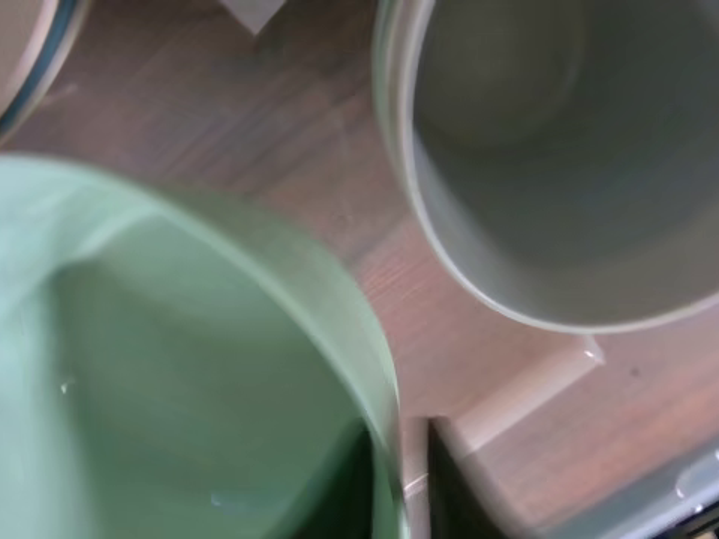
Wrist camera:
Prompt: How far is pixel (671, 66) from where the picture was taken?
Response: Roughly 10.4 centimeters

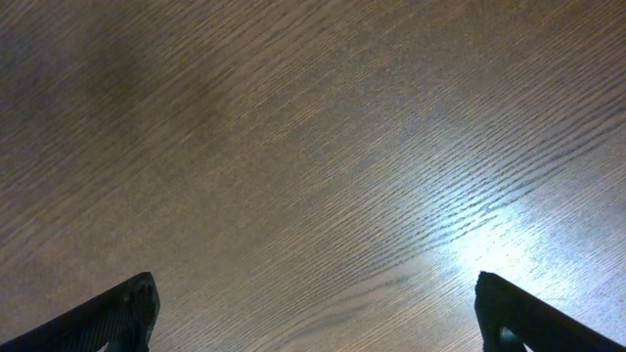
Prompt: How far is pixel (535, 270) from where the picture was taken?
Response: Roughly 23.3 centimeters

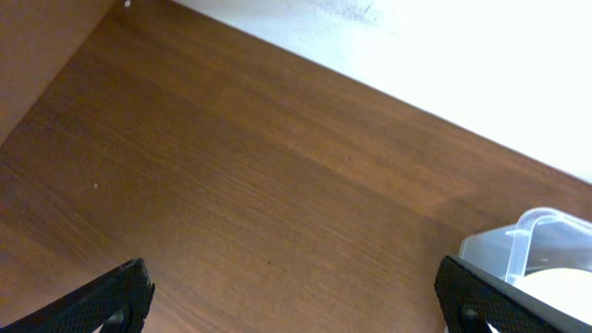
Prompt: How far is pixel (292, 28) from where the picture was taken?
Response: Roughly 43.3 centimeters

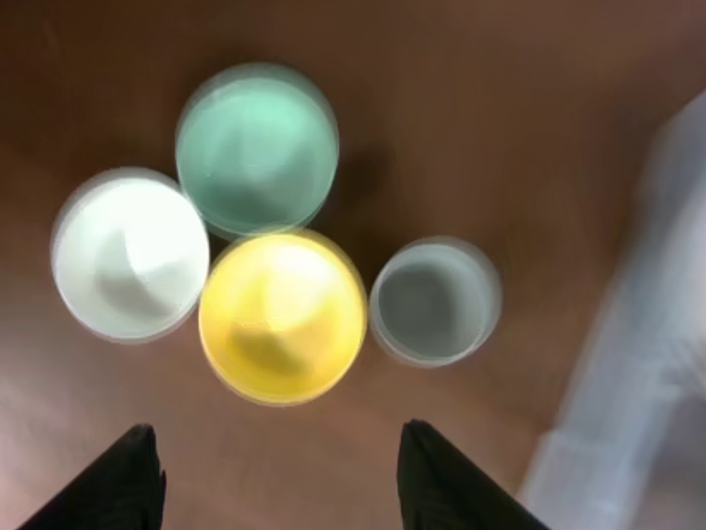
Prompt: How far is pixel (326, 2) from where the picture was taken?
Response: Roughly 46.2 centimeters

